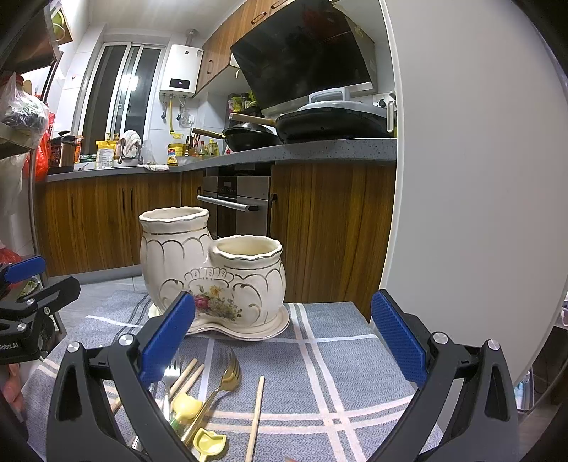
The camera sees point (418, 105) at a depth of 22 cm.
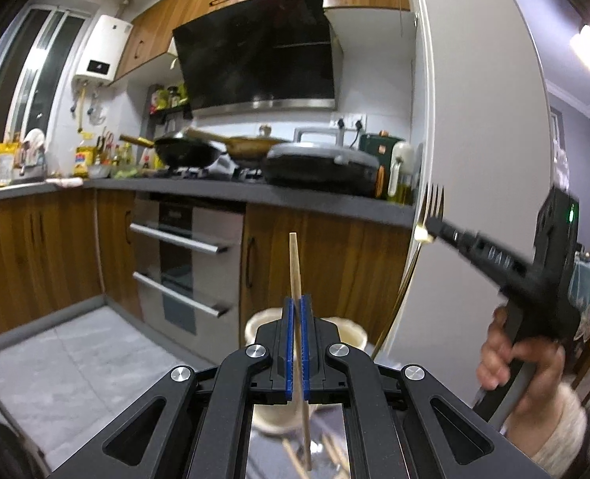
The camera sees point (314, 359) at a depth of 8 cm.
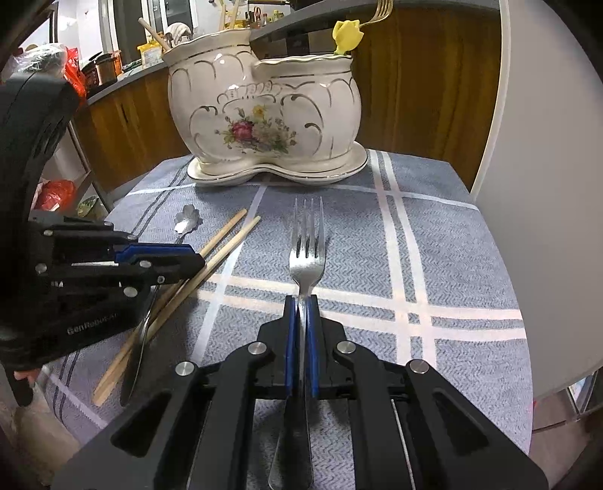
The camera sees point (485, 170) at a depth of 19 cm.
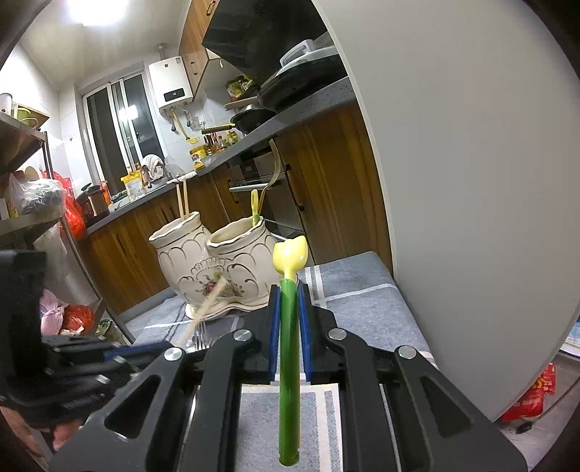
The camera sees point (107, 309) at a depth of 71 cm.
